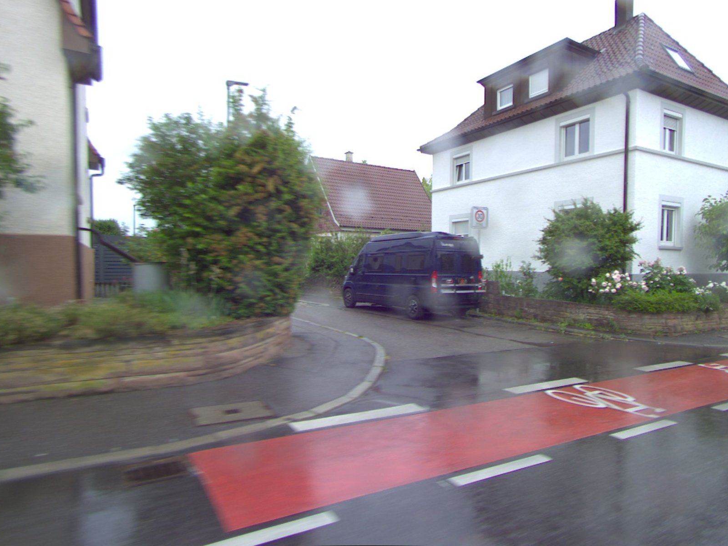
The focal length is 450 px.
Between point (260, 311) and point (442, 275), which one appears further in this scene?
point (442, 275)

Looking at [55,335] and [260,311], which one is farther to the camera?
[260,311]

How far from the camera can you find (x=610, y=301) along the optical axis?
11676mm

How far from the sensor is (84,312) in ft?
17.3

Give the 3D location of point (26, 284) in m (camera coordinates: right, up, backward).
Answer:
(-4.82, -0.16, -6.47)

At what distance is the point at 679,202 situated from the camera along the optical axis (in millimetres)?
15055

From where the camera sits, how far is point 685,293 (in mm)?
11354

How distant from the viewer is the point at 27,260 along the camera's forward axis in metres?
6.51

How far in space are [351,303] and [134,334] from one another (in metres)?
12.4

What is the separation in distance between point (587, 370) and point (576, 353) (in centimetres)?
56

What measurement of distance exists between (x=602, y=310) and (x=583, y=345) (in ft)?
3.44

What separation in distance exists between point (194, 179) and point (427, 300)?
8017mm

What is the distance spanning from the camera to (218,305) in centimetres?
678

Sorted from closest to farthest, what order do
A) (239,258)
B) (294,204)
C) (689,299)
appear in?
(239,258) → (294,204) → (689,299)

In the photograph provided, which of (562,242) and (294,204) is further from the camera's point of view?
(562,242)

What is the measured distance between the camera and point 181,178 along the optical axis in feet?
23.3

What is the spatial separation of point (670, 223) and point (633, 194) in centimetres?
263

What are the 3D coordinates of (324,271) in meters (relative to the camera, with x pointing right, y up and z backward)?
(-2.13, 0.09, -24.36)

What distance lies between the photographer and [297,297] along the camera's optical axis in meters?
7.97

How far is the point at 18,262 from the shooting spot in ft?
21.2

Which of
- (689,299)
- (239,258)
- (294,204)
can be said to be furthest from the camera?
(689,299)

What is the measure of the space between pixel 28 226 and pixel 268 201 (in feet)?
11.2

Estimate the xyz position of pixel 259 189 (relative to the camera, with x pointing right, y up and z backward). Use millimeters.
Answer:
(-1520, 1159, -6525)
